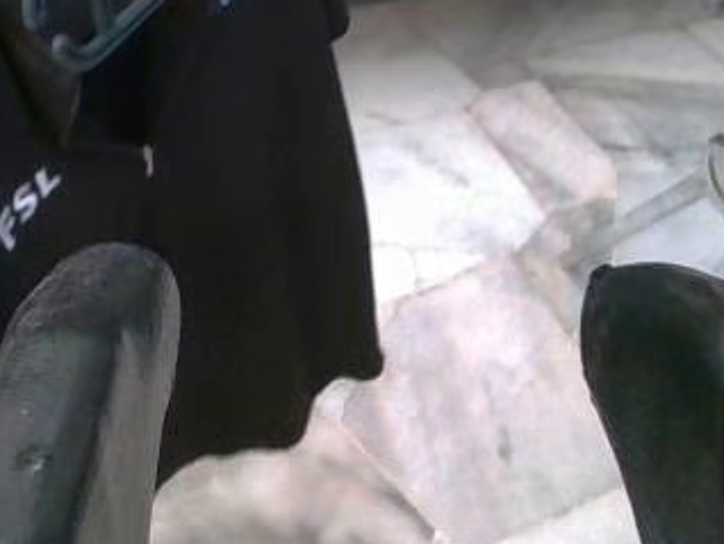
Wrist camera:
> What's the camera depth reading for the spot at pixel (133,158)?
0.476 meters
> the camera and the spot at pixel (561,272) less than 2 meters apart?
yes
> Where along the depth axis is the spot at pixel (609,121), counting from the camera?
1.370 meters
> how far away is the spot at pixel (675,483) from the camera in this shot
0.086 meters
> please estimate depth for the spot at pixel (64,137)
0.411 meters
